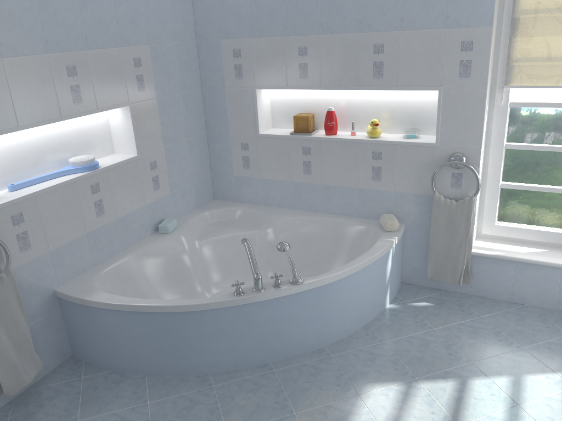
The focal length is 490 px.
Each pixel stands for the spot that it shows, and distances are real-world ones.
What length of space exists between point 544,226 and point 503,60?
1065mm

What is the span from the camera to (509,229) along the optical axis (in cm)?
315

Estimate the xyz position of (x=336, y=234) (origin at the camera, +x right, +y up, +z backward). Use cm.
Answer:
(39, -17, -340)

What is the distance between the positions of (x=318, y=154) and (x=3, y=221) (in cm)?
195

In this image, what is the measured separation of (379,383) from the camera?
2.49 metres

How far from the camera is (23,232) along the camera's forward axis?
97.3 inches

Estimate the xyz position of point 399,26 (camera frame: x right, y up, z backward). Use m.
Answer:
(0.69, 1.08, -2.85)

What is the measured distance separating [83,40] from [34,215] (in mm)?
988

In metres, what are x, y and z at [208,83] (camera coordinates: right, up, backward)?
(-0.53, 0.94, -3.59)

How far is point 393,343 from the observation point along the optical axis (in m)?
2.78

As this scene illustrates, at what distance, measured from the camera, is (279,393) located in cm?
246

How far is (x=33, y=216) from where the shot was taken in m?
2.51

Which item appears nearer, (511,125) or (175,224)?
(511,125)

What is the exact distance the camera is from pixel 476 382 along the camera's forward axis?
2.45 meters

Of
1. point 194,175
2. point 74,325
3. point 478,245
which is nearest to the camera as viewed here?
point 74,325

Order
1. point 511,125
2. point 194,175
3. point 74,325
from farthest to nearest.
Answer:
point 194,175 > point 511,125 > point 74,325

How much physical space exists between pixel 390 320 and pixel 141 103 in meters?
2.07

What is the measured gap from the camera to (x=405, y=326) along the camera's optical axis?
2.93 m

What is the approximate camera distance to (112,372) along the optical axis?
8.80 feet

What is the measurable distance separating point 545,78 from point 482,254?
3.57ft

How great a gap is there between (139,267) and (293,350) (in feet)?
3.69

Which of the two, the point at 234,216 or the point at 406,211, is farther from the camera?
the point at 234,216

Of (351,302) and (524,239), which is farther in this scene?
(524,239)
